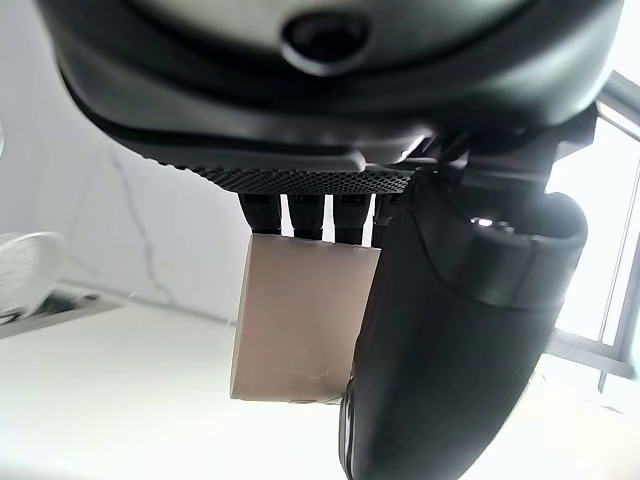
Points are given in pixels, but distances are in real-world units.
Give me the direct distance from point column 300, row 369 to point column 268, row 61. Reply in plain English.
roughly 11.4 centimeters
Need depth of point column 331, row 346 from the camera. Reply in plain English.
Roughly 13.2 centimeters.
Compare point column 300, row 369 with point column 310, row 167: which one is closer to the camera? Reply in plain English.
It looks like point column 310, row 167 is nearer.
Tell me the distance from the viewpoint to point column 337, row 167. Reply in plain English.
I'd estimate 6.3 centimeters.
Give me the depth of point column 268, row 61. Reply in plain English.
Around 4.5 centimeters.
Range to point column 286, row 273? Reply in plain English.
Approximately 13.3 centimeters.
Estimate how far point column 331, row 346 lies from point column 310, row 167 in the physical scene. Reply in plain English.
Somewhere around 9.0 centimeters.
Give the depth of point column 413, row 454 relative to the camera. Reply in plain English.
Approximately 7.5 centimeters.
